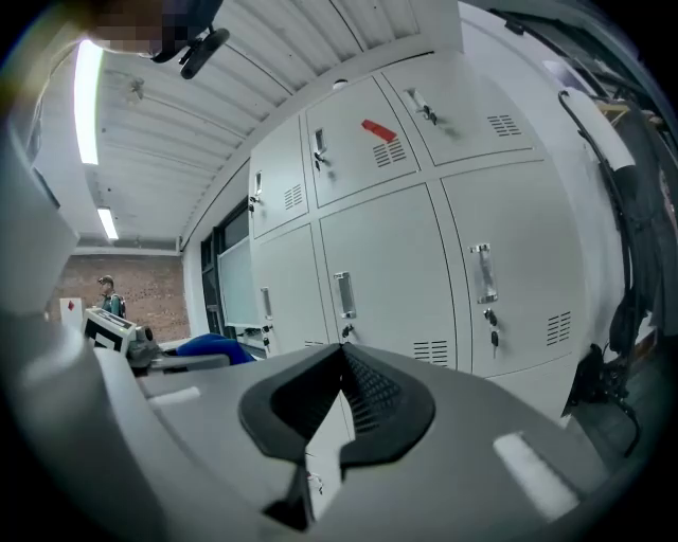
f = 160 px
In this image, the depth of point (279,328) is roughly 46.3 centimeters.
In the comparison between point (266,283) and point (436,200), the closer to the camera is point (436,200).
Of the pair point (234,258) and point (321,319), the one farther out is point (234,258).
The additional distance from the camera to point (367,121), beyond point (399,361), is 25.0 centimeters.
As the crow flies, point (436,200) to point (279,328) is 53.3 centimeters.
